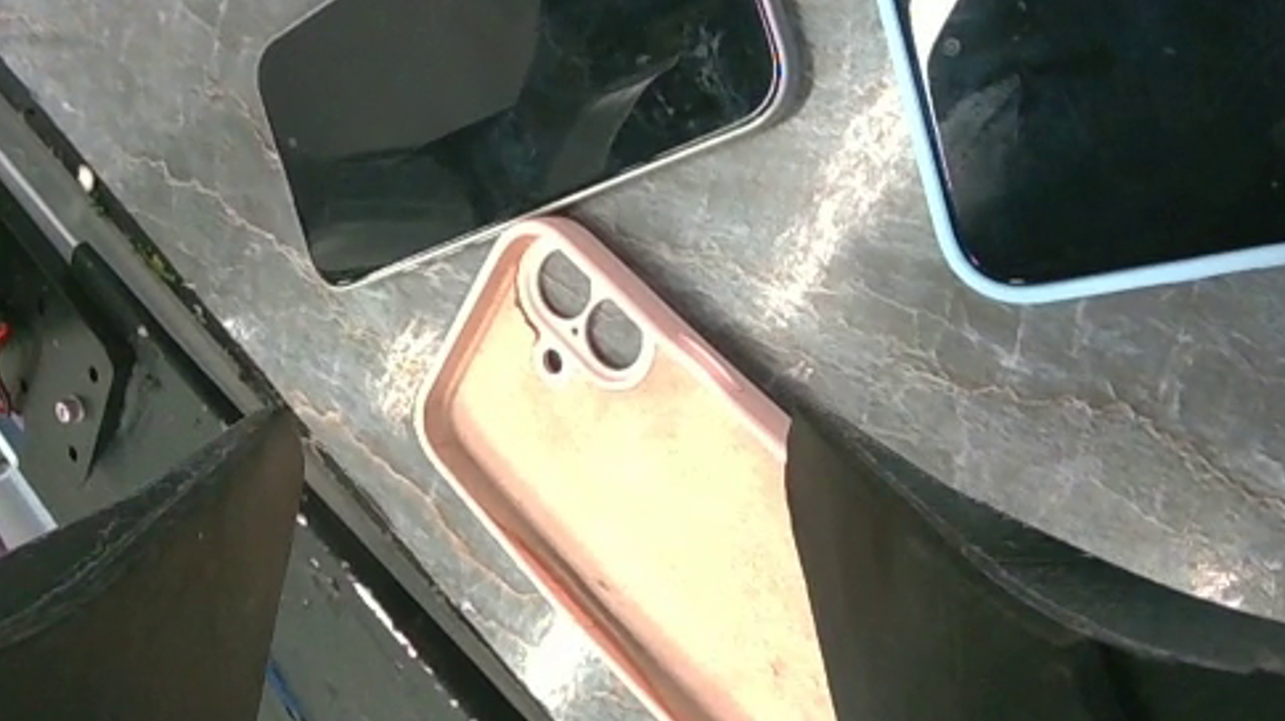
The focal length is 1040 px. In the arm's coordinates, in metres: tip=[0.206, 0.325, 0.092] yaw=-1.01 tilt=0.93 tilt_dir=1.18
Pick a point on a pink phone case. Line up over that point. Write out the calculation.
Pink phone case: at (629, 483)
Going straight down, the gripper lands at: (787, 342)
Error right in the image ≈ -0.037 m
Error up in the image ≈ -0.037 m
Image right, in the arm's axes = (cos(yaw), sin(yaw)) = (cos(-1.01), sin(-1.01)) = (0.532, -0.847)
Image up, in the arm's axes = (-sin(yaw), cos(yaw)) = (0.847, 0.532)
Move = error right · image right + error up · image up = -0.037 · (0.532, -0.847) + (-0.037) · (0.847, 0.532) = (-0.051, 0.012) m
Goal = tip + move = (0.206, 0.325) + (-0.051, 0.012) = (0.155, 0.337) m
Distance to move = √((-0.051)² + 0.012²) = 0.052 m
Lined up before moving (within 0.02 m)? 0.052 ≥ 0.02, so no
